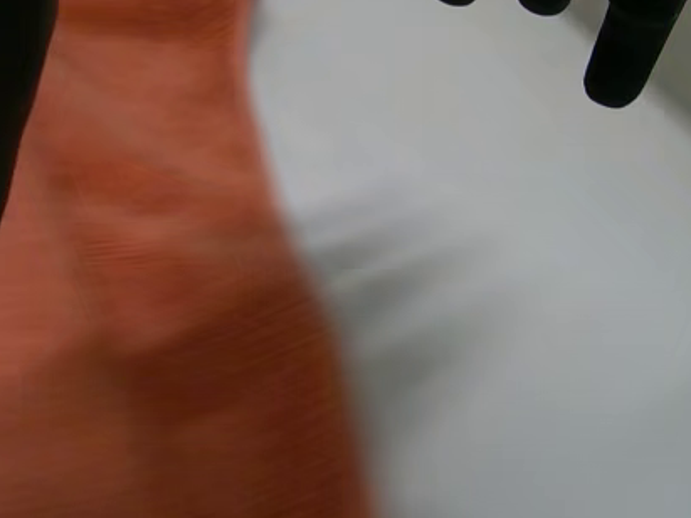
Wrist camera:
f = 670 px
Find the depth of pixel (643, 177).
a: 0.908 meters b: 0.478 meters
b

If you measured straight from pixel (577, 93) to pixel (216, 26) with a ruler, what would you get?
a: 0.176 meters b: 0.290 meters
b

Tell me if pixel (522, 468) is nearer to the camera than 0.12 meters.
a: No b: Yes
a

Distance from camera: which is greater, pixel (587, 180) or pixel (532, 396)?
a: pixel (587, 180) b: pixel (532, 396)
a

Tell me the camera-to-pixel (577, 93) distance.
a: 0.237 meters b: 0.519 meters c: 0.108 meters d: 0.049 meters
b

